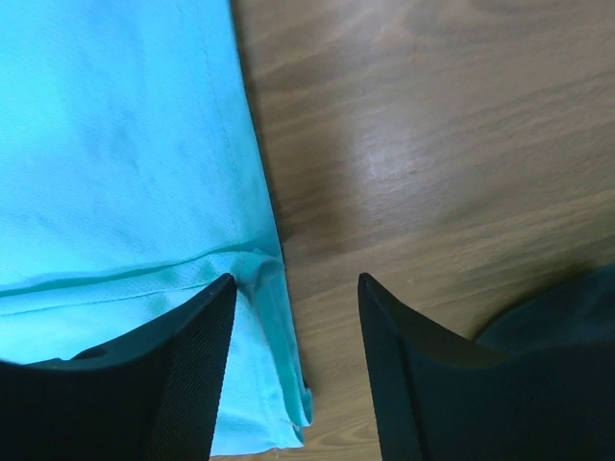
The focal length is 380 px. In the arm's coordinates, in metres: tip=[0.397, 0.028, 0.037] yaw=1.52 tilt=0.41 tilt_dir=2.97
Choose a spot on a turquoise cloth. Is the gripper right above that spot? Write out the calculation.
Turquoise cloth: pixel (135, 197)
Where the gripper would land: (293, 255)
Error right in the picture ≈ -0.063 m
Error up in the picture ≈ 0.031 m
Picture right, in the arm's axes = (cos(yaw), sin(yaw)) = (cos(1.52), sin(1.52)) = (0.051, 0.999)
Picture up, in the arm's axes = (-sin(yaw), cos(yaw)) = (-0.999, 0.051)
Move = error right * picture right + error up * picture up = -0.063 * (0.051, 0.999) + 0.031 * (-0.999, 0.051) = (-0.034, -0.061) m
Goal = tip + move = (0.397, 0.028) + (-0.034, -0.061) = (0.363, -0.033) m
Length of the move = sqrt((-0.034)^2 + (-0.061)^2) = 0.070 m
Lined up (within 0.02 m)? 0.070 >= 0.02, so no
